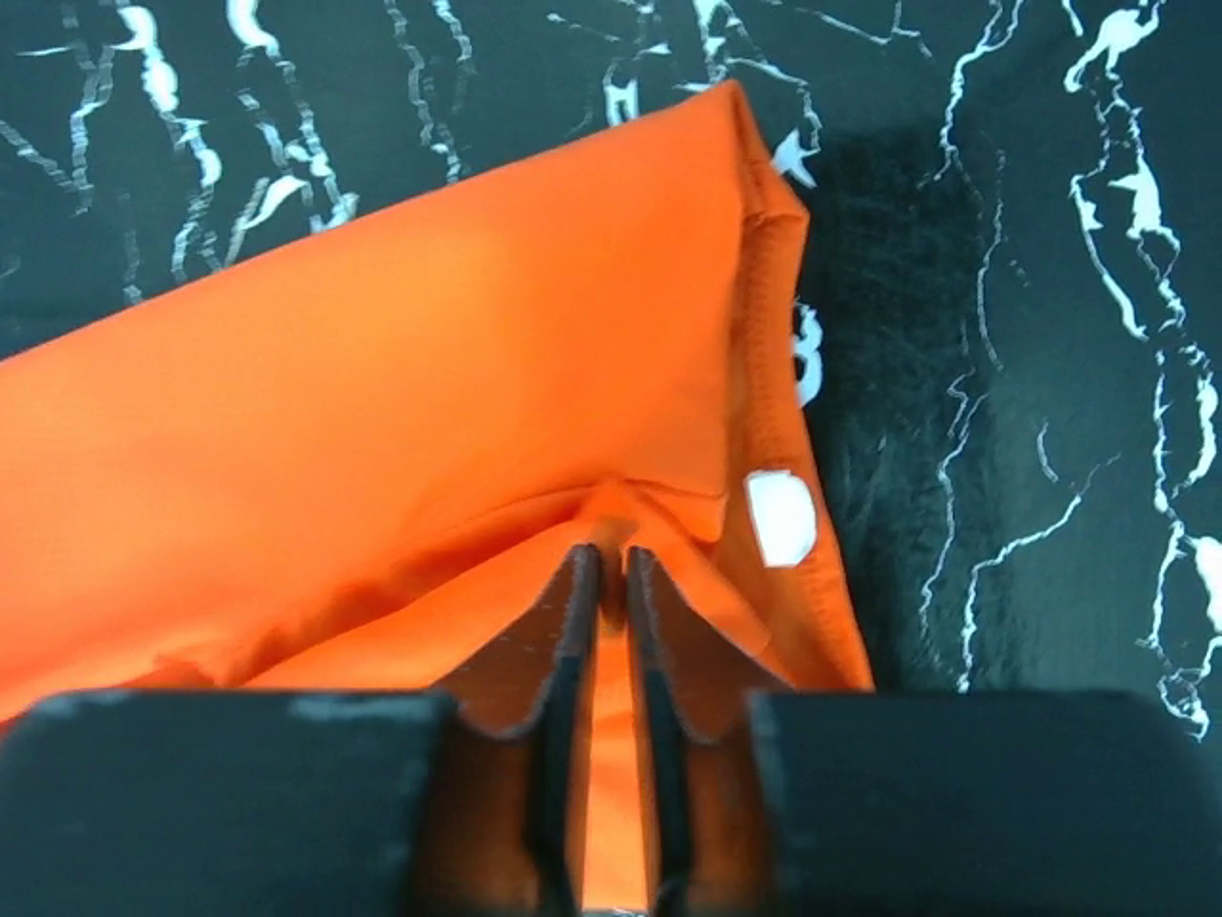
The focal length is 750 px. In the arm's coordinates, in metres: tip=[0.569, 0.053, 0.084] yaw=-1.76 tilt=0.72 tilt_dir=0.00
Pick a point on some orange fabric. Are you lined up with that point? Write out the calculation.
Orange fabric: pixel (302, 472)
Going straight down, the gripper lands at: (648, 500)
Offset right in the picture ≈ -0.108 m
Offset up in the picture ≈ 0.005 m
Picture right, in the arm's axes = (cos(yaw), sin(yaw)) = (cos(-1.76), sin(-1.76)) = (-0.188, -0.982)
Picture up, in the arm's axes = (-sin(yaw), cos(yaw)) = (0.982, -0.188)
Move = offset right × picture right + offset up × picture up = -0.108 × (-0.188, -0.982) + 0.005 × (0.982, -0.188) = (0.025, 0.105) m
New position = tip + move = (0.569, 0.053) + (0.025, 0.105) = (0.594, 0.158) m
Distance to move = √(0.025² + 0.105²) = 0.108 m
Lined up (within 0.02 m)? 0.108 ≥ 0.02, so no
